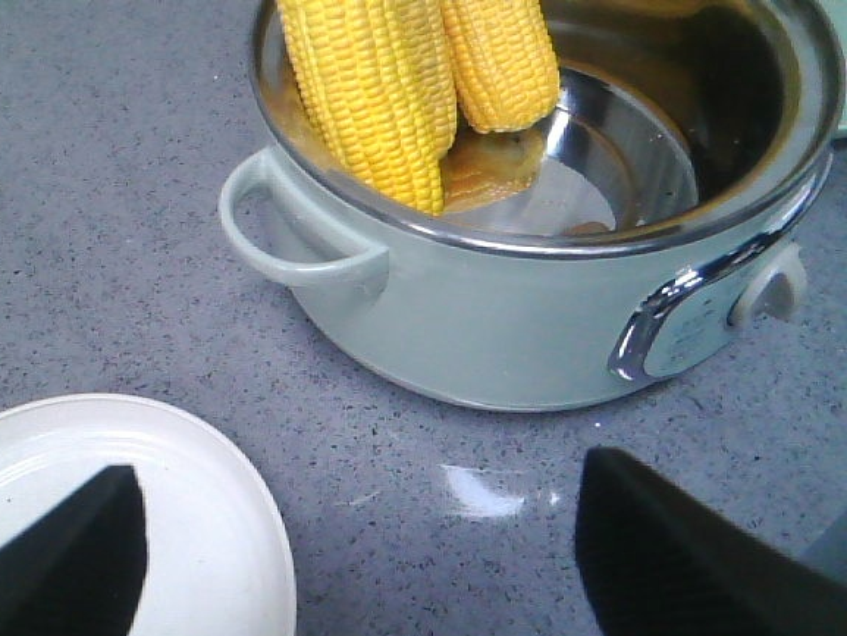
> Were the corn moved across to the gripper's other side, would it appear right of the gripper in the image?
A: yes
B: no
B: no
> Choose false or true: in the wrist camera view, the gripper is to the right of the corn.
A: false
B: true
A: false
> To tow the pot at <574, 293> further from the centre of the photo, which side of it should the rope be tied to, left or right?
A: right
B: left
A: right
